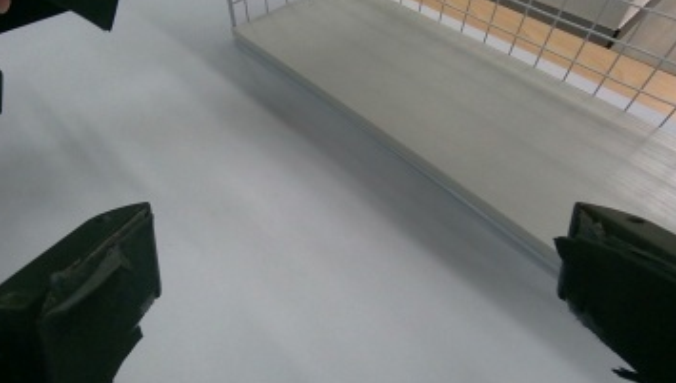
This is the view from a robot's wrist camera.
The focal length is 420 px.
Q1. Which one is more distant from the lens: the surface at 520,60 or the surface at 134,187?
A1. The surface at 520,60.

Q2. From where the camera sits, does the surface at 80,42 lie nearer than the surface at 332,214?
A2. No.

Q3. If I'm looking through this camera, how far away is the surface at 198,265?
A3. 0.252 m.

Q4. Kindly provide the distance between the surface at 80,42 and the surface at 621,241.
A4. 0.470 m.

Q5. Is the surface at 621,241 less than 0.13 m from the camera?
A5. Yes.

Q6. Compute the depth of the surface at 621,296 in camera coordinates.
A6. 0.076 m.

